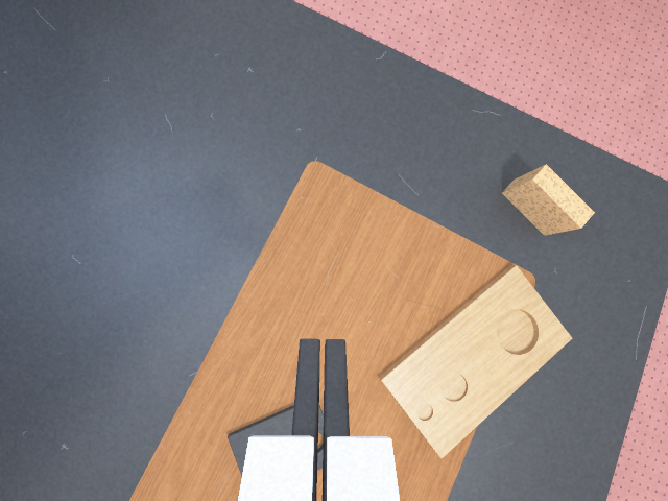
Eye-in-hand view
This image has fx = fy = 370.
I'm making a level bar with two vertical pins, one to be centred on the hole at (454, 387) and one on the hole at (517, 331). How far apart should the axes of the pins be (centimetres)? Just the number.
8.8
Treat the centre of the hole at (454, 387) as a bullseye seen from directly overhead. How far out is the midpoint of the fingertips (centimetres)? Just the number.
16.6
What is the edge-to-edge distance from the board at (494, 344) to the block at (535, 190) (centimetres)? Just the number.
5.3
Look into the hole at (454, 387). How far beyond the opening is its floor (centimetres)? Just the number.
0.4
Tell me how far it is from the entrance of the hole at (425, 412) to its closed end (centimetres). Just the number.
0.4
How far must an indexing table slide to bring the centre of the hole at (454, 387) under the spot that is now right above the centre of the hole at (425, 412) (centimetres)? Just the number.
3.8
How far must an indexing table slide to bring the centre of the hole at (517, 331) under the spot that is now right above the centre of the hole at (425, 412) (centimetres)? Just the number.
12.6
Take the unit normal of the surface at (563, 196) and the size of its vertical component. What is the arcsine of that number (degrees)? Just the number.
90
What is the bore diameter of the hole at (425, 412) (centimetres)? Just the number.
1.6
